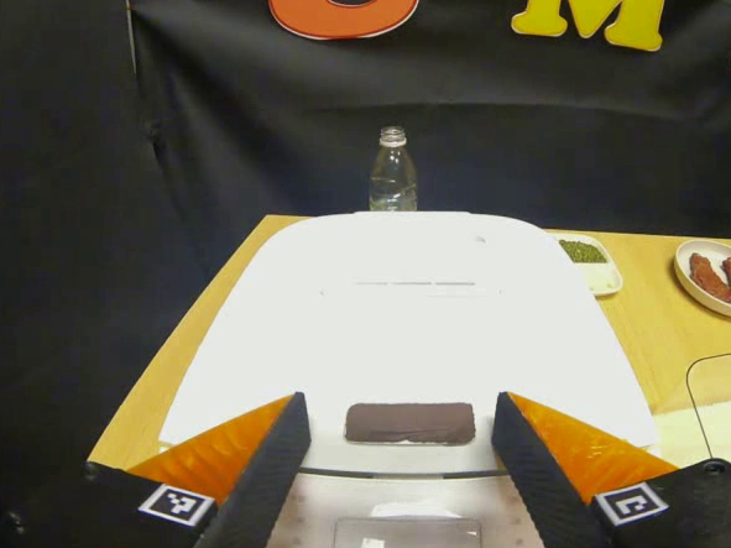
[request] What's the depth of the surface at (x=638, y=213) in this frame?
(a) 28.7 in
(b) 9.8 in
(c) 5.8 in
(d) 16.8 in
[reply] (a) 28.7 in
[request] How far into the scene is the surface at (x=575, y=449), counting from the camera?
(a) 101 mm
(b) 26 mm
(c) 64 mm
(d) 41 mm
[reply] (a) 101 mm
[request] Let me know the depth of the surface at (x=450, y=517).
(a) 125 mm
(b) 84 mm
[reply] (a) 125 mm
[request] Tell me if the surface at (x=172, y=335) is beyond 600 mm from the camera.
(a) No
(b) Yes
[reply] (a) No
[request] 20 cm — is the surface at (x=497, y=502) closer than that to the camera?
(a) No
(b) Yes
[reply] (b) Yes
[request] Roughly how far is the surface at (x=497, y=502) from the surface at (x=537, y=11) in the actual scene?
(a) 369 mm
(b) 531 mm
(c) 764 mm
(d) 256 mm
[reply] (c) 764 mm
